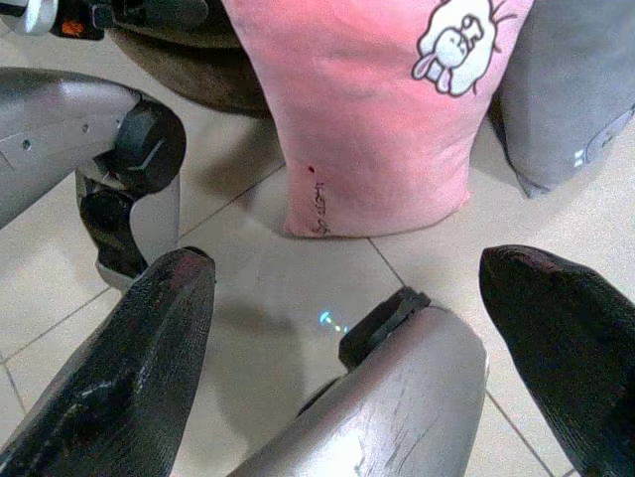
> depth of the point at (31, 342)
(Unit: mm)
around 639 millimeters
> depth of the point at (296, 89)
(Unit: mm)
around 376 millimeters
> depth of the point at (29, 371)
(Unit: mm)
around 636 millimeters
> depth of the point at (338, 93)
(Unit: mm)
around 368 millimeters
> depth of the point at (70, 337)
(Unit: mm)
around 634 millimeters
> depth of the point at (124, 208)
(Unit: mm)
around 405 millimeters
